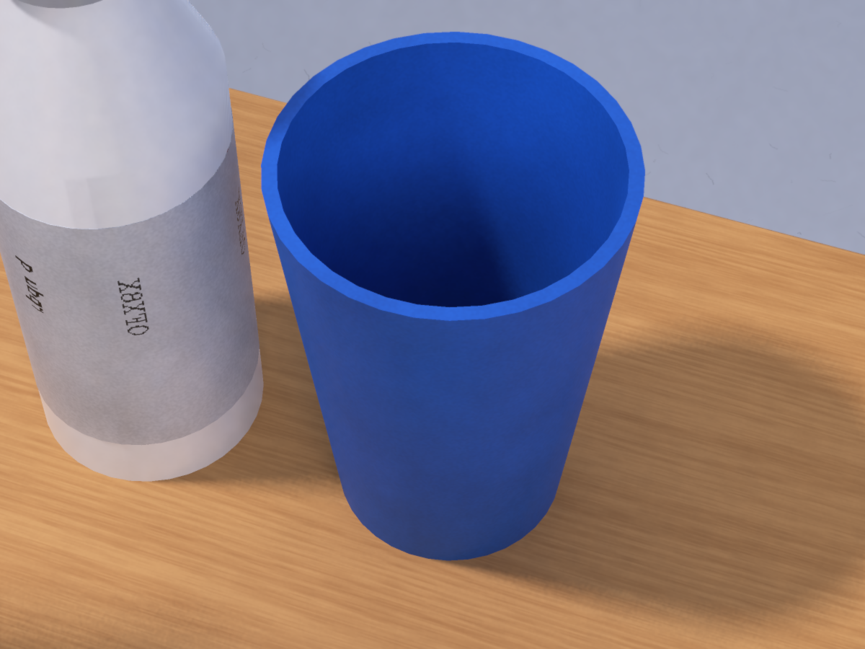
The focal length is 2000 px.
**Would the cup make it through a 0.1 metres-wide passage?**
yep

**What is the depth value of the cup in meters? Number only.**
0.43

